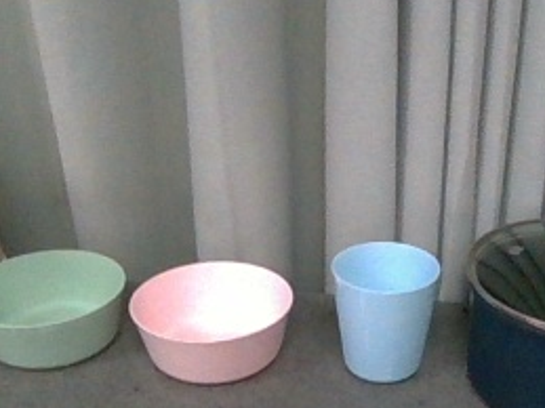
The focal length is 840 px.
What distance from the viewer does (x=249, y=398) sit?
1.876 feet

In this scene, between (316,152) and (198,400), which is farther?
(316,152)

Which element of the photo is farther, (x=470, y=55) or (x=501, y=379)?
(x=470, y=55)

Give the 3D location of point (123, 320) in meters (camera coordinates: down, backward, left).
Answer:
(0.093, -0.674, 0.117)

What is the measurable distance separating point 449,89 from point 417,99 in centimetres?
2.4

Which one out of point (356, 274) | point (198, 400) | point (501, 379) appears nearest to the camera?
point (501, 379)

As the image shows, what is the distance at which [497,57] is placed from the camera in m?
0.58

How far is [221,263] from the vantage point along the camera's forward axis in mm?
675

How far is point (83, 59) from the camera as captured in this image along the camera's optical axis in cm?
66.2

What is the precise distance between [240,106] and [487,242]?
0.680 ft

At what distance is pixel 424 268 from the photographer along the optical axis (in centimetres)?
61.1

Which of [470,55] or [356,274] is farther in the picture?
[356,274]

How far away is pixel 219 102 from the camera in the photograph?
62.6 cm

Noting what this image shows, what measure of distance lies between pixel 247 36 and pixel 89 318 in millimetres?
230

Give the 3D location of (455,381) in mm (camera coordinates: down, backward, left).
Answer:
(126, -578, -130)

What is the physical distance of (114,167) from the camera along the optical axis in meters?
0.71

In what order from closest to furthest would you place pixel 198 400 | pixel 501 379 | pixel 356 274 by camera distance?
pixel 501 379, pixel 198 400, pixel 356 274

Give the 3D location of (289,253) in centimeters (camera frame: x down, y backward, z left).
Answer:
(4.2, -70.3, -1.5)

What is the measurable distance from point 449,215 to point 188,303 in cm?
21.4

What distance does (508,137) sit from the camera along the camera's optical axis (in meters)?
0.62

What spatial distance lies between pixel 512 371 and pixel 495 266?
9.0 centimetres

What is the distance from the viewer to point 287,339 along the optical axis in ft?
2.10

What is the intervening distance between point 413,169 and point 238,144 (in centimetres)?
13.1
